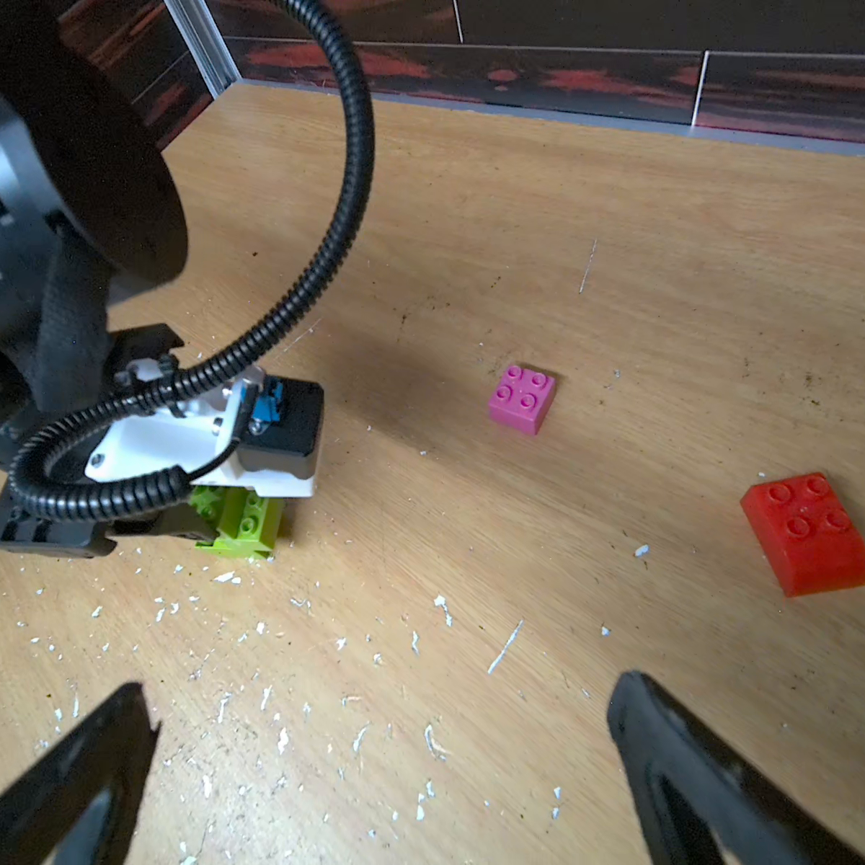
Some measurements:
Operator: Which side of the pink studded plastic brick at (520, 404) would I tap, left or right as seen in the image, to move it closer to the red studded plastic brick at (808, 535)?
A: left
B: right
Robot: A
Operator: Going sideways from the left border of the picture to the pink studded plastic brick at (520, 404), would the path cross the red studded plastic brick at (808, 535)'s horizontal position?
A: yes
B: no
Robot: B
